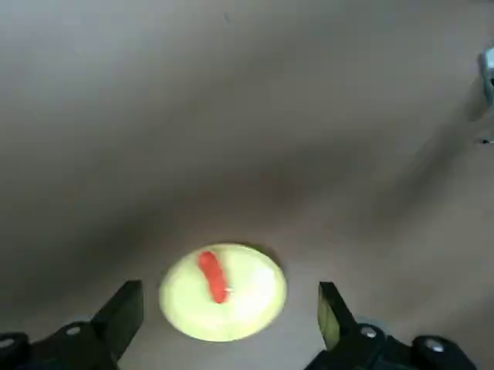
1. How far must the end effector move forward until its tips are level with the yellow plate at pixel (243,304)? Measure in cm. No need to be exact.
Approx. 30 centimetres.
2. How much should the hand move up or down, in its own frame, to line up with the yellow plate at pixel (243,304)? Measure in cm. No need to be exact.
Down: 17 centimetres.
